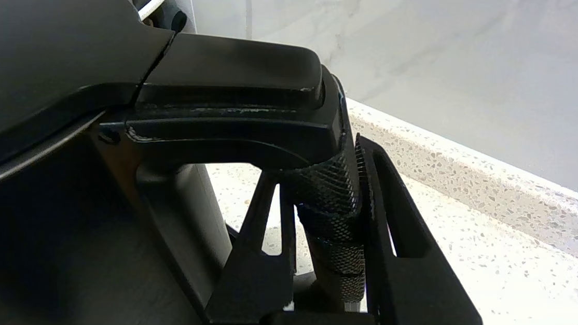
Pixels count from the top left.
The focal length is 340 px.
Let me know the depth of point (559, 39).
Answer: 21.4 cm
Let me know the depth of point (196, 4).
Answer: 40.5 cm
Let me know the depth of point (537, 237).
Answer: 27.3 cm
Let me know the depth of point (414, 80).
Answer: 29.0 cm
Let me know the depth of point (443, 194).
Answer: 30.7 cm
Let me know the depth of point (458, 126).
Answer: 28.6 cm
